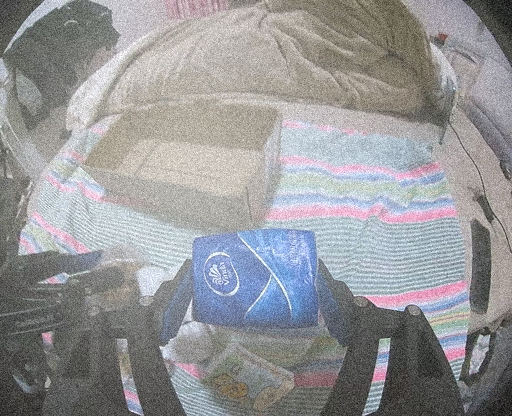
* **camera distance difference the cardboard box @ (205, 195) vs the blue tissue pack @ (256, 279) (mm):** 46
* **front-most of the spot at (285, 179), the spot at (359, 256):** spot at (359, 256)
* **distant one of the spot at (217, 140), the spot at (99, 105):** spot at (99, 105)
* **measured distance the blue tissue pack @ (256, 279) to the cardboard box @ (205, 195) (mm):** 75
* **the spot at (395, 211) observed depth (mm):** 192
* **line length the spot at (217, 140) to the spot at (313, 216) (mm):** 157
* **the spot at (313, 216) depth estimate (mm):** 183
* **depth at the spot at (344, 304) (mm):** 70
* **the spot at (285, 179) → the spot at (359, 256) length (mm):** 114
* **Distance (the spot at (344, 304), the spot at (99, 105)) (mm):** 772
